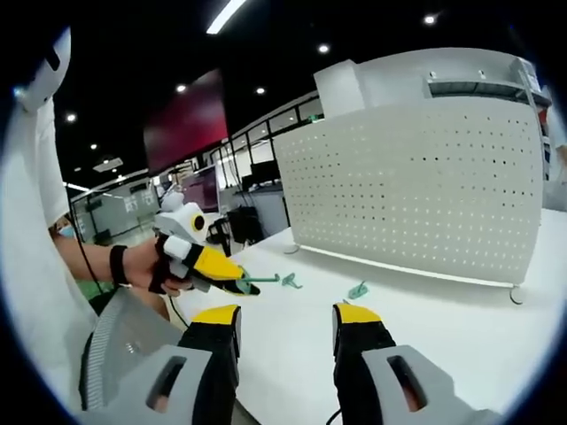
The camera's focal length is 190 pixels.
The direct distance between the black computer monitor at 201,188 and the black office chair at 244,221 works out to 75.1 inches.
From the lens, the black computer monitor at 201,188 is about 33.2 inches away.
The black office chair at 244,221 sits 107.5 inches from the camera.
